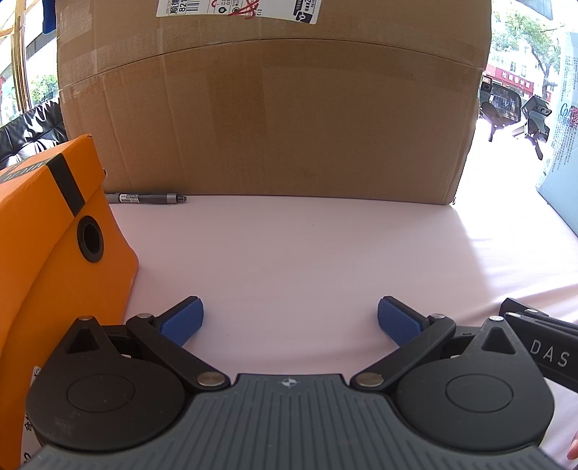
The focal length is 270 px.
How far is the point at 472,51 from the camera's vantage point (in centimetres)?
14.9

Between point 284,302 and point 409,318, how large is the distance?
82 millimetres

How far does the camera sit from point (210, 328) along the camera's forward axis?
0.150 meters

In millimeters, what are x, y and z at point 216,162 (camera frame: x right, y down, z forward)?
(-67, -66, 231)

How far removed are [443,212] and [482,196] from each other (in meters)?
0.096

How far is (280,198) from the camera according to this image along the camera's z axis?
0.847ft

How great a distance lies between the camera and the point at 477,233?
22.2 cm

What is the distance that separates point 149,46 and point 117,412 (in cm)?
24.0

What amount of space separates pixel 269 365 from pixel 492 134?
0.727 m

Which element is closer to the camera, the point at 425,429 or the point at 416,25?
the point at 425,429

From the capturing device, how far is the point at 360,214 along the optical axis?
9.59 inches

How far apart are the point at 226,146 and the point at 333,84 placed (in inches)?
4.09

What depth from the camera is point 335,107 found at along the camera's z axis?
19.5 centimetres

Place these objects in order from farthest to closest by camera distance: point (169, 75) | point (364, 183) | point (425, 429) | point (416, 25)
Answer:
point (364, 183), point (169, 75), point (416, 25), point (425, 429)

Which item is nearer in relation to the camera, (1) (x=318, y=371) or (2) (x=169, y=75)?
(1) (x=318, y=371)

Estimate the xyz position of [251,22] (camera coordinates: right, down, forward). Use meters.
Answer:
(-0.029, -0.156, 0.151)

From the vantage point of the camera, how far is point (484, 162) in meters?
0.386

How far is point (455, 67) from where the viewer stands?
6.36 inches

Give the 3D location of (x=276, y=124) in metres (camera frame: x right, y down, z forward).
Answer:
(-0.011, -0.090, 0.206)

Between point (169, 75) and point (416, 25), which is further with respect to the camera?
point (169, 75)

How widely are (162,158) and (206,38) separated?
117 millimetres

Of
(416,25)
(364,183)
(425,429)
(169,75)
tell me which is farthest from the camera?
(364,183)

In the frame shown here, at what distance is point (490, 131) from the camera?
51.7 cm
